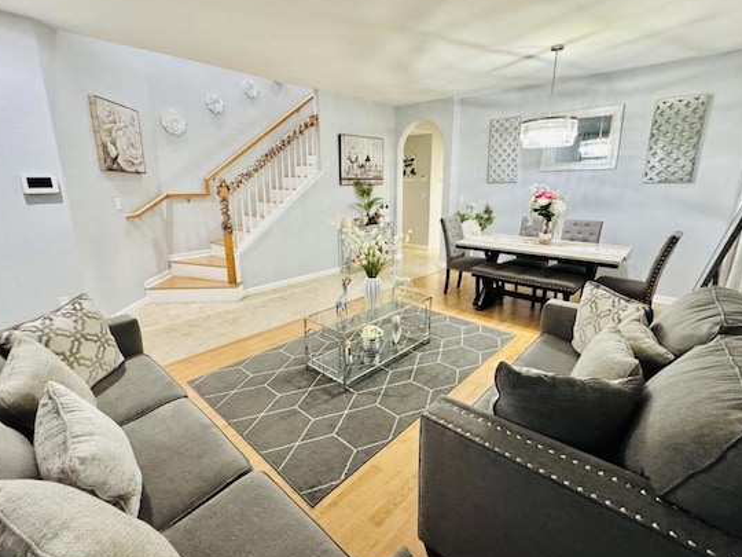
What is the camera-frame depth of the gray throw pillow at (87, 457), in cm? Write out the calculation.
Edges: (33, 432), (143, 478)
Physical size across the line of sight: about 31.2 cm
Size in the image = sqrt((143 - 33)^2 + (478 - 432)^2) = 119 px
Focal length: about 350 px
Depth = focal length * physical size / size in the image = 350 * 31.2 / 119 = 91.8 cm
